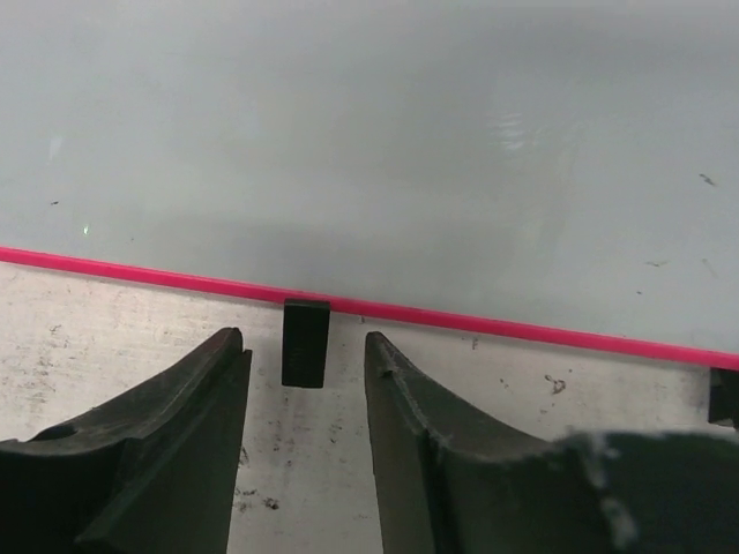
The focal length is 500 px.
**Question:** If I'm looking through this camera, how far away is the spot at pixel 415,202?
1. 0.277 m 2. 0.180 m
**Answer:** 2

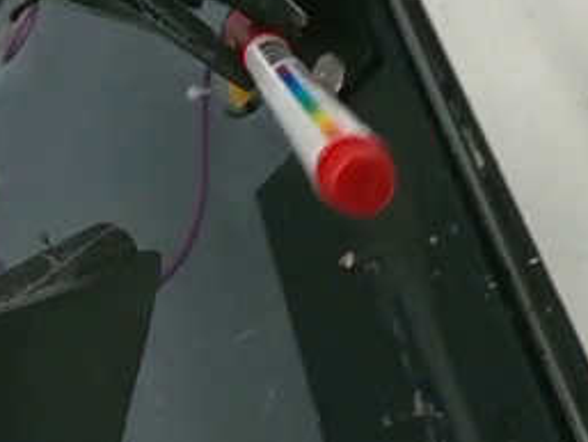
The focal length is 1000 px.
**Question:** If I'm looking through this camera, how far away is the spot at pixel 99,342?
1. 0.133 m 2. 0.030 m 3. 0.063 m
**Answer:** 1

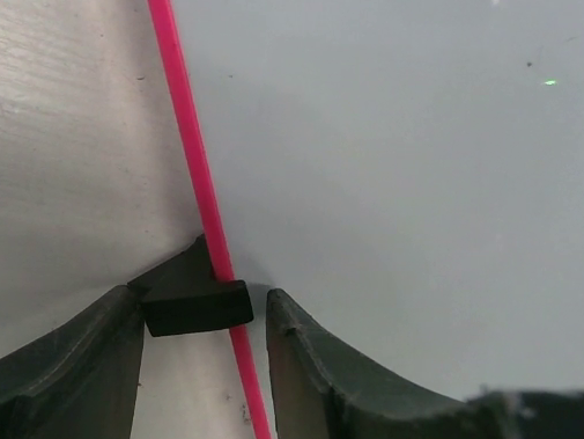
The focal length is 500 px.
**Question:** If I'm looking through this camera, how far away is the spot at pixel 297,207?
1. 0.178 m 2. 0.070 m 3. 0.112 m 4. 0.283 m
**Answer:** 1

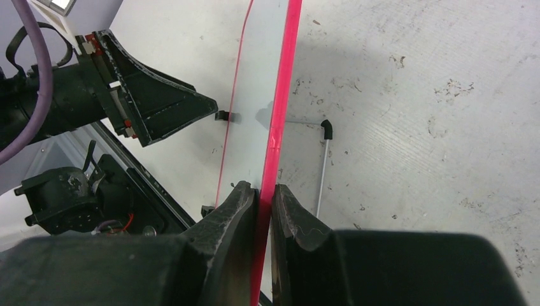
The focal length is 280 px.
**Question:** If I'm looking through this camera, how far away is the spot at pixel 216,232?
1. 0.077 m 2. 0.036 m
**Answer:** 1

